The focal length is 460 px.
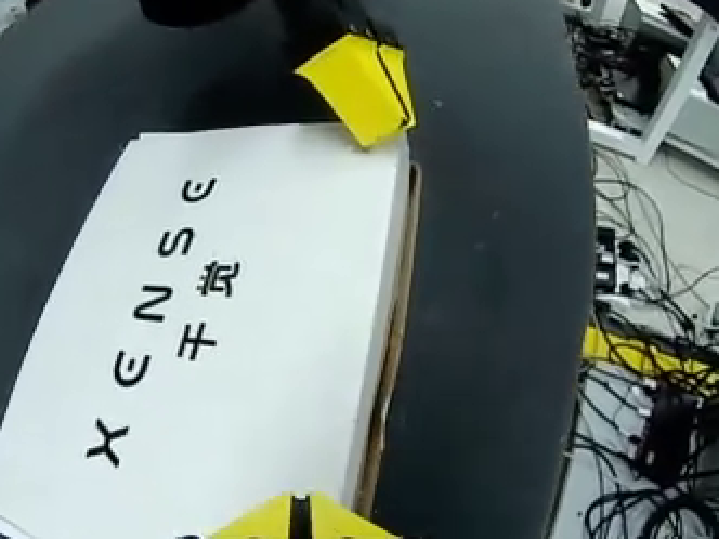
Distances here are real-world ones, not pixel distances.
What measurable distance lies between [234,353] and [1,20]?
3.18 metres

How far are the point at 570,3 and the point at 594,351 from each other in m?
1.59

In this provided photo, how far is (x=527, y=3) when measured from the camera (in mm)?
377

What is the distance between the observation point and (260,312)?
139mm

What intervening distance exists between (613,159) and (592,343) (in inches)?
29.22

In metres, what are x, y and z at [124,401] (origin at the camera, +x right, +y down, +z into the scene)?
(-0.074, 0.041, 0.127)

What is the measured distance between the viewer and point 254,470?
4.48 inches

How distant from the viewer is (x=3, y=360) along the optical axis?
0.19 m

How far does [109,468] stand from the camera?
0.382 feet

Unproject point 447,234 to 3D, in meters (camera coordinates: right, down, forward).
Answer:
(0.044, -0.018, 0.224)

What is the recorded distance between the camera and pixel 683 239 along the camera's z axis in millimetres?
1205

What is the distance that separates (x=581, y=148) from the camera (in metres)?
0.27

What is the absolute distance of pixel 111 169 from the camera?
253 millimetres

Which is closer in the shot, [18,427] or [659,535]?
[18,427]

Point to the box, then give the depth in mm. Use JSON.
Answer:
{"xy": [202, 343], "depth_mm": 135}

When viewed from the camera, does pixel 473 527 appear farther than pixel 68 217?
No

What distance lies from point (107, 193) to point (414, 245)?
0.15m

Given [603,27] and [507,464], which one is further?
[603,27]
